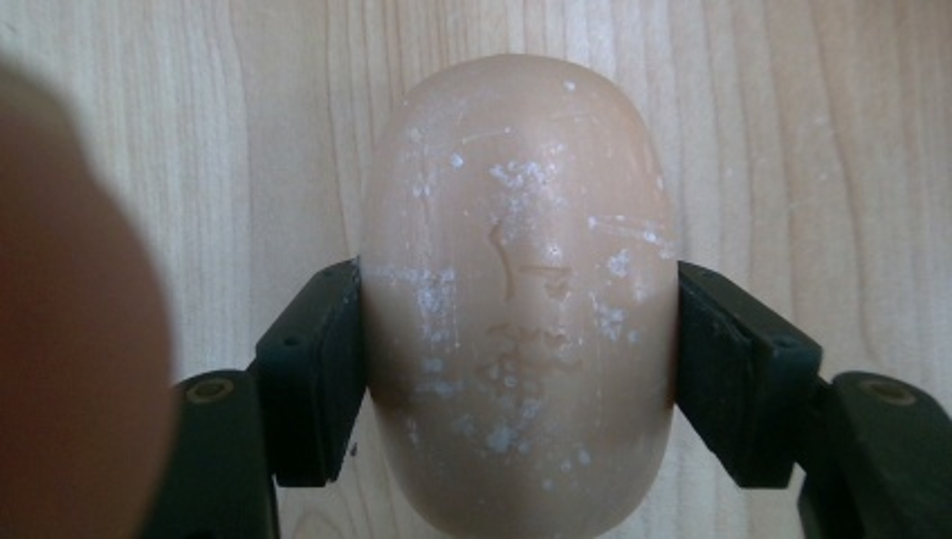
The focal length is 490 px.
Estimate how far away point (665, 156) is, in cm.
11.1
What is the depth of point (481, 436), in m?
0.074
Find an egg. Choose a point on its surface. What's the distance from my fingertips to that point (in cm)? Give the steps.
Where the fingertips would meet: at (513, 297), depth ≈ 11.2 cm
Egg: at (519, 263), depth ≈ 7.1 cm
Ahead = object depth − fingertip depth = 7.1 − 11.2 = -4.1 cm
Right of the fingertips ≈ -0.2 cm
Down from the fingertips ≈ -0.7 cm
Total distance = √(ahead² + right² + down²) = √((-4.1)² + (-0.2)² + (-0.7)²) = 4.2 cm
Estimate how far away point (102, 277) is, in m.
0.095
